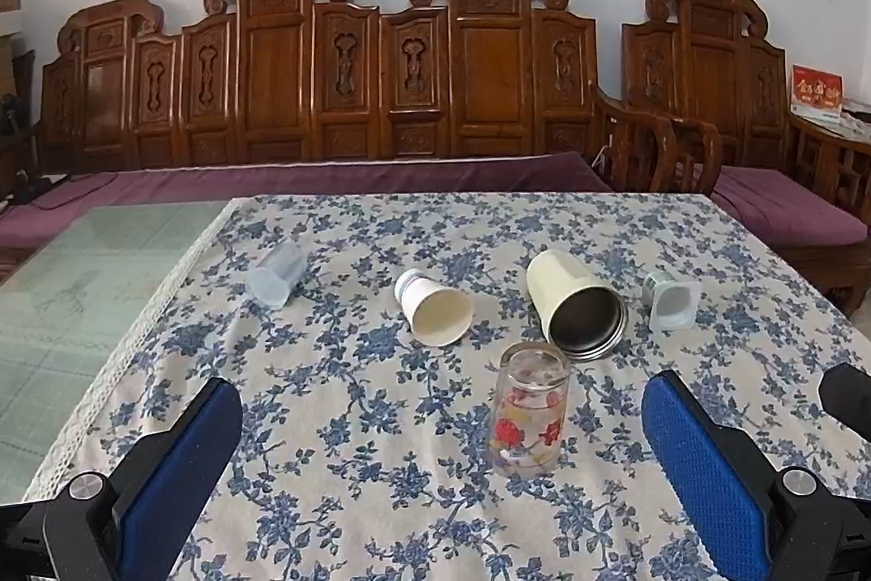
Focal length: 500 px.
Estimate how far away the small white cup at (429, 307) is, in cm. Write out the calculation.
Actual size ≈ 6.4 cm
Endpoints: (415, 337), (442, 284)
Size in pixels = √((442 − 415)² + (337 − 284)²) = 59 px
Distance from the camera = focal length × actual size / size in pixels = 500 × 6.4 / 59 = 54.2 cm
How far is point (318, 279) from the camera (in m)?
0.672
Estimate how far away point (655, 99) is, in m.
1.547
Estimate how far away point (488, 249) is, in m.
0.753
